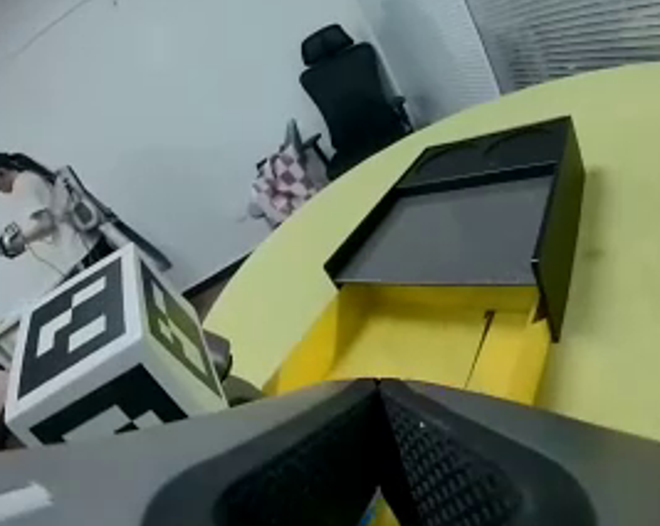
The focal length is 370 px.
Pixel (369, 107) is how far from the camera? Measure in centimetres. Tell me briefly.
In camera coordinates, pixel (369, 107) has a depth of 211.4 cm.
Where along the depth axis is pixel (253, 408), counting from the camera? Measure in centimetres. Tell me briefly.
Pixel (253, 408) has a depth from the camera of 9.7 cm.
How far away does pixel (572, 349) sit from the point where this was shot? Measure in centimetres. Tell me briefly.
From the lens, pixel (572, 349) is about 23.7 cm away.
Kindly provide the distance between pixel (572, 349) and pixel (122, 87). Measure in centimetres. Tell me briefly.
The real-world distance between pixel (572, 349) and pixel (122, 87) is approximately 266.6 cm.
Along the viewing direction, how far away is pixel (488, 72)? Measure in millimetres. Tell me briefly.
From the viewpoint of this photo, pixel (488, 72) is 1140 mm away.
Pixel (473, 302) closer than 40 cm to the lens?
yes
